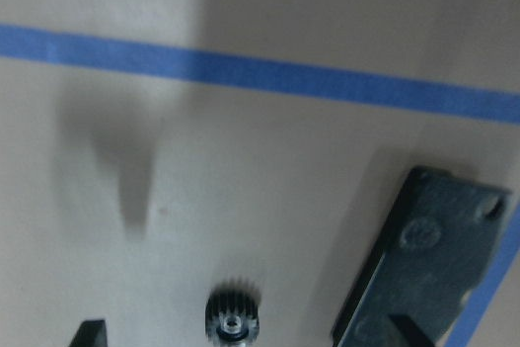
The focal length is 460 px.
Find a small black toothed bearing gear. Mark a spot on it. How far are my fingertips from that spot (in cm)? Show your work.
Where the fingertips would meet: at (242, 328), depth ≈ 16.0 cm
Small black toothed bearing gear: at (231, 322), depth ≈ 18.4 cm
Forward = object depth − fingertip depth = 18.4 − 16.0 = 2.4 cm
Right of the fingertips ≈ -0.3 cm
Down from the fingertips ≈ 0.6 cm
Total distance = √(forward² + right² + down²) = √(2.4² + (-0.3)² + 0.6²) = 2.5 cm
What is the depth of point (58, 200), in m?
0.165
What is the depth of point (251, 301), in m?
0.186
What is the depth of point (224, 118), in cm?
15.1
